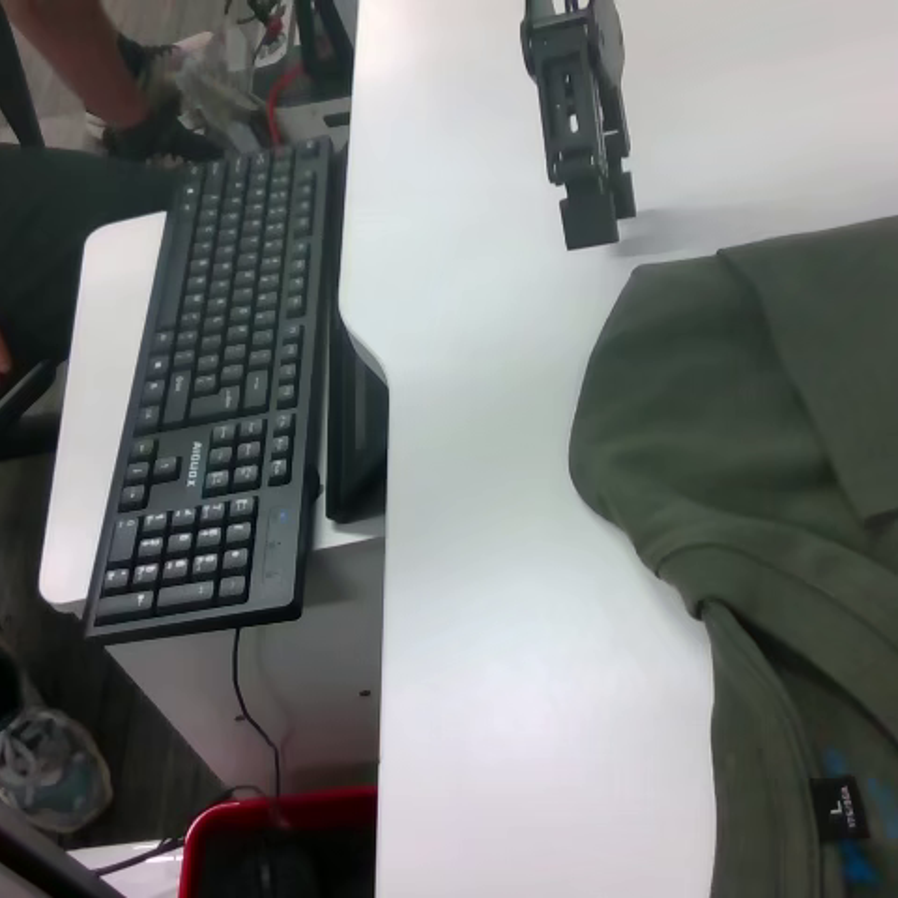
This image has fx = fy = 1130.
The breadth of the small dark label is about one centimetre.
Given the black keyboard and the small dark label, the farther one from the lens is the black keyboard.
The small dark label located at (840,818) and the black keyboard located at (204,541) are forty-four centimetres apart.
